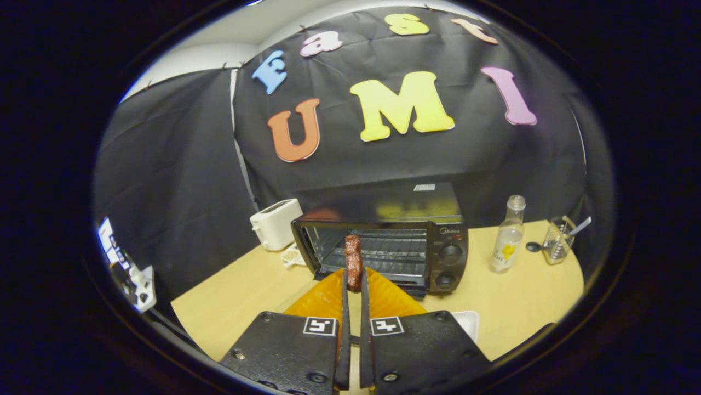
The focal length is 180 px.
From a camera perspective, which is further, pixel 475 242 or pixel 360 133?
pixel 360 133

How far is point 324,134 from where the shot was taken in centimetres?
69.6

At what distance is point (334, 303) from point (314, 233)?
339 mm

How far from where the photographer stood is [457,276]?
9.86 inches

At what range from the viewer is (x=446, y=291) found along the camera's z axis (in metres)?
0.29

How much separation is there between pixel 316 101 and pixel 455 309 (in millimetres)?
921

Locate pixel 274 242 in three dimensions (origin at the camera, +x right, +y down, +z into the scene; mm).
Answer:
(-296, 182, 617)

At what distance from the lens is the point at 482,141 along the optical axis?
454 millimetres

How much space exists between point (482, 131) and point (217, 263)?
1.46m

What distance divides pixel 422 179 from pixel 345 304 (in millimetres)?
598

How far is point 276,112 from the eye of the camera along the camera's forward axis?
74.8 cm

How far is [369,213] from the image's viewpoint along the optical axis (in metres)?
0.33

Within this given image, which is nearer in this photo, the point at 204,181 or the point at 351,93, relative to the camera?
the point at 351,93

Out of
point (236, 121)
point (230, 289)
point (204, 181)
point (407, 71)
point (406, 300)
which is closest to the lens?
point (406, 300)

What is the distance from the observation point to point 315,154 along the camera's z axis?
2.444 ft

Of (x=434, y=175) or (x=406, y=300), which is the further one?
(x=434, y=175)

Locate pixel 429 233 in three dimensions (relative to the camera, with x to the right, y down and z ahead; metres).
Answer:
(0.123, 0.060, 0.255)

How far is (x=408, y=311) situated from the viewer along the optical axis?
7.7 centimetres

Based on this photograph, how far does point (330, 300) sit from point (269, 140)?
37.66 inches

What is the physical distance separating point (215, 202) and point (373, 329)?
1.08 metres

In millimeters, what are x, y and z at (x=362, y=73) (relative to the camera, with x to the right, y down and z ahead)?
(45, -587, 539)

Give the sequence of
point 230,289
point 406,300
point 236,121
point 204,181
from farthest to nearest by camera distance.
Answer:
point 236,121 → point 204,181 → point 230,289 → point 406,300

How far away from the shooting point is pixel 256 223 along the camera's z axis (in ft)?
2.01
